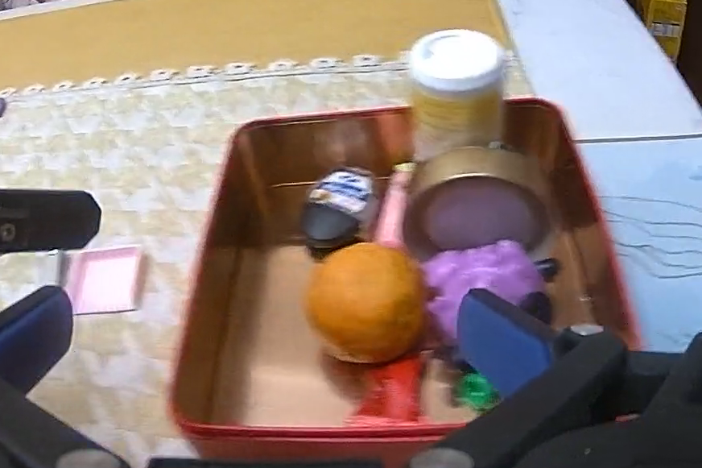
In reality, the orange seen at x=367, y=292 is 0.051 meters wide.
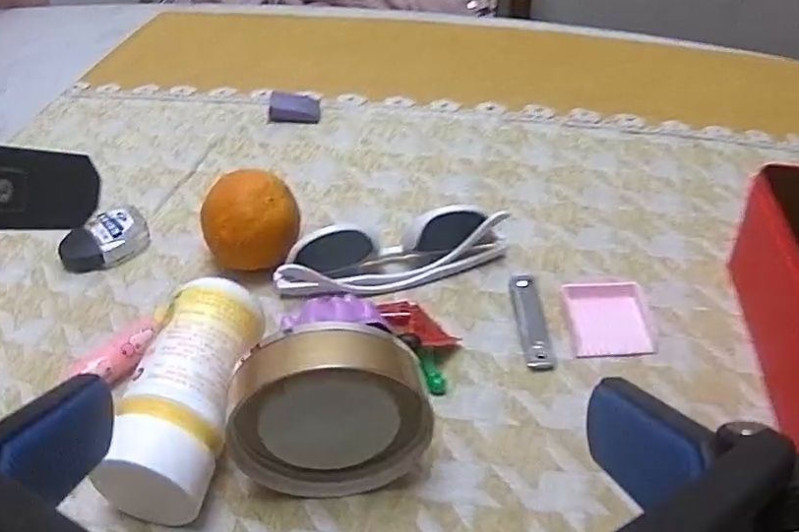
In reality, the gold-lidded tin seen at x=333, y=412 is 0.072 meters wide.
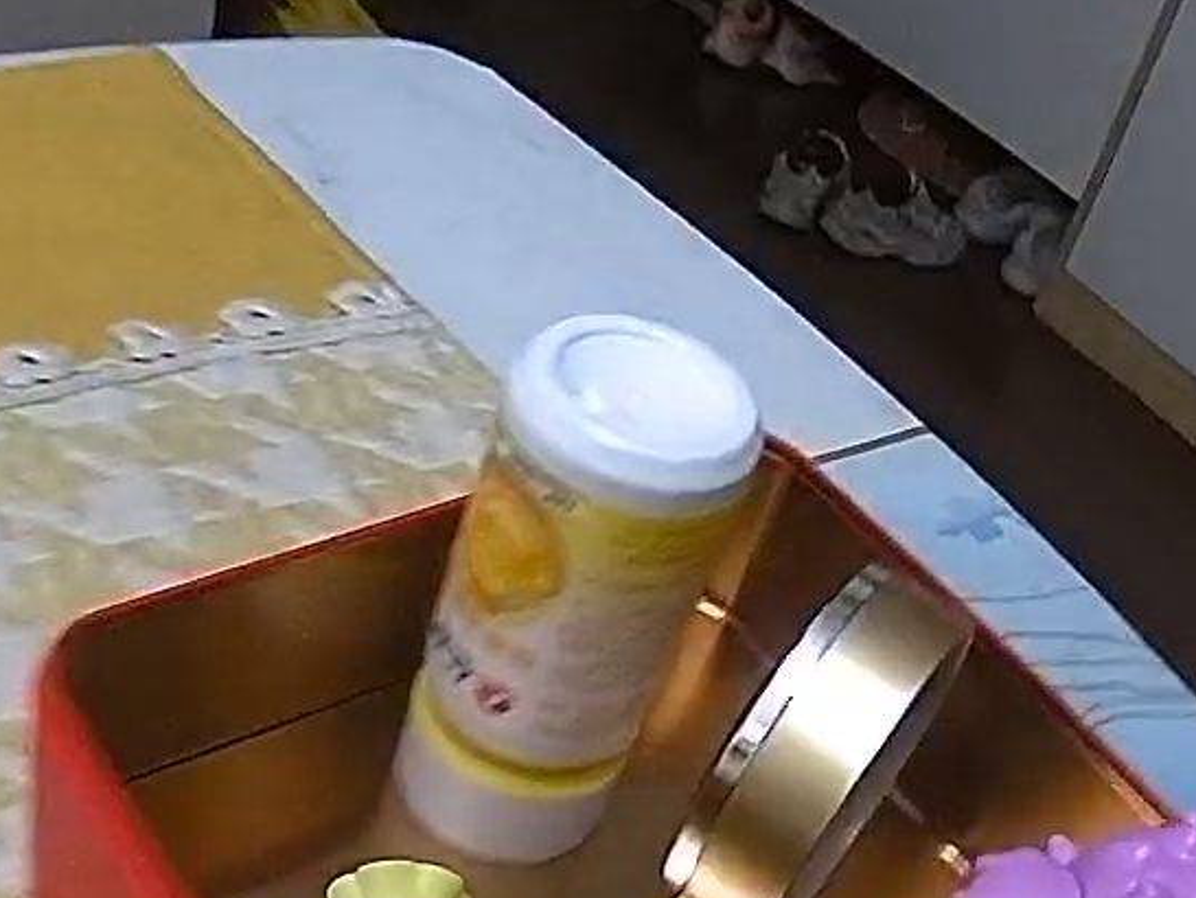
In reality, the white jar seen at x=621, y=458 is 0.043 meters wide.
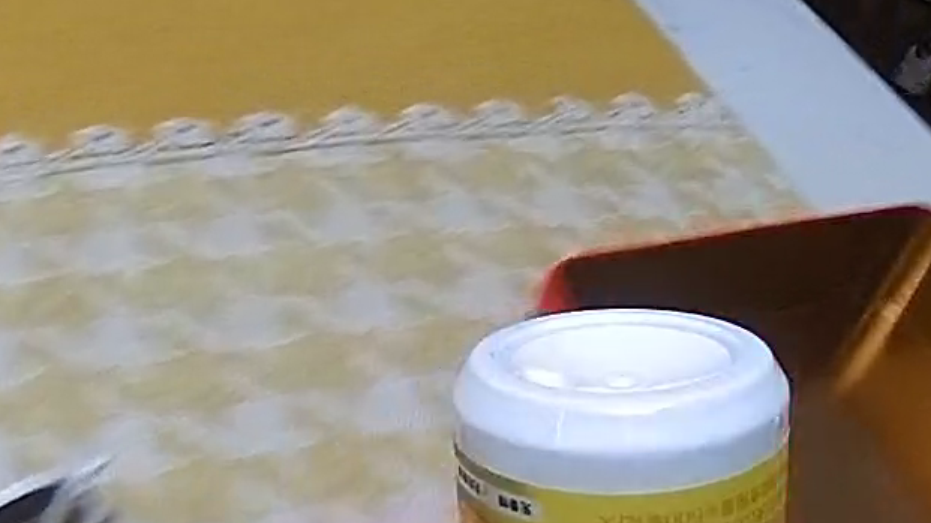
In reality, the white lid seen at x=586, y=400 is 0.039 meters wide.
